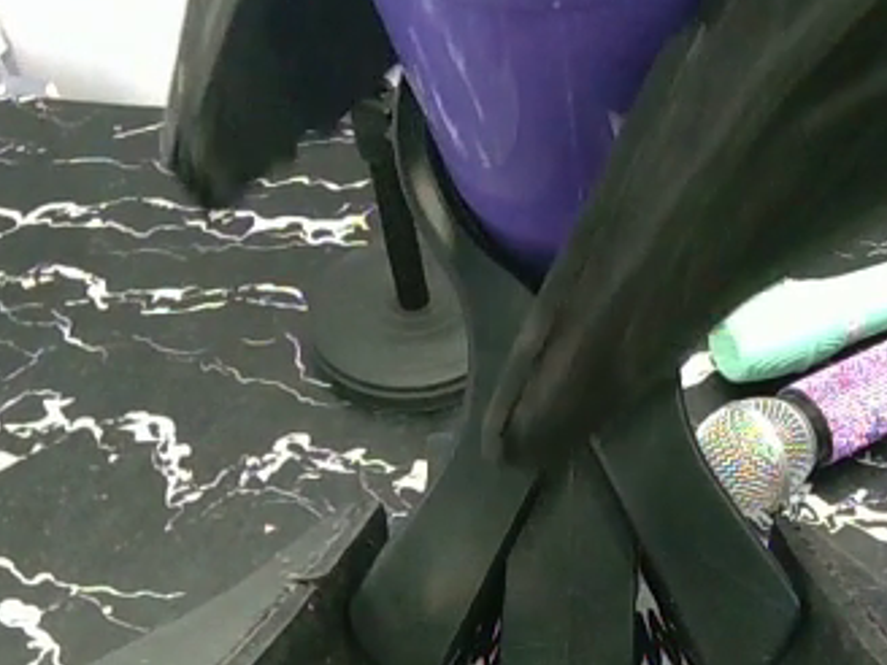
What is the remaining forward travel for the fingers to reach the round-based stand @ <390, 358>?
27.6 cm.
Lateral shift needed to align the end effector with the round-based stand @ <390, 358>?
Left by 9.9 cm.
